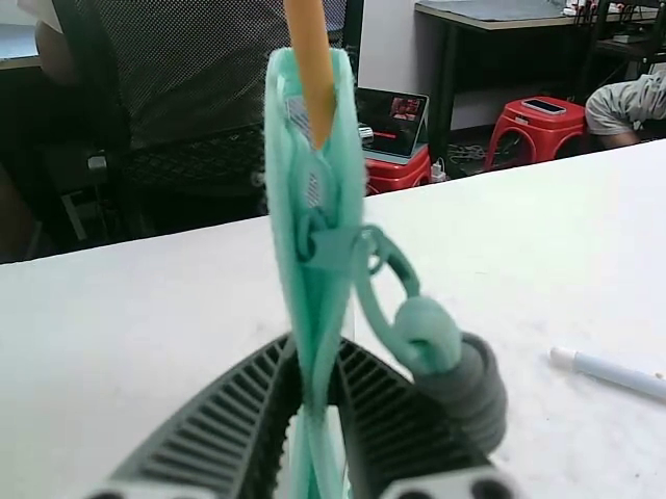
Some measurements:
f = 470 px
What's the camera's distance to the white pen at (x=614, y=371) in cm?
31.4 cm, roughly.

Guess how far the teal pouch at (x=313, y=239) is from the lens. (Unit: cm)
That's 10.4 cm.

So how far is the white pen at (x=614, y=371) from point (x=277, y=193) in cm?
It's about 30.3 cm.

the camera and point (x=410, y=130) less than 300 cm apart? (yes/no)
Yes.

Say the depth of point (x=132, y=356). (Unit: cm)
Its depth is about 34.5 cm.

Depth ordering question: point (x=156, y=334) in front of point (x=343, y=192) relative to the camera? (yes/no)
No.

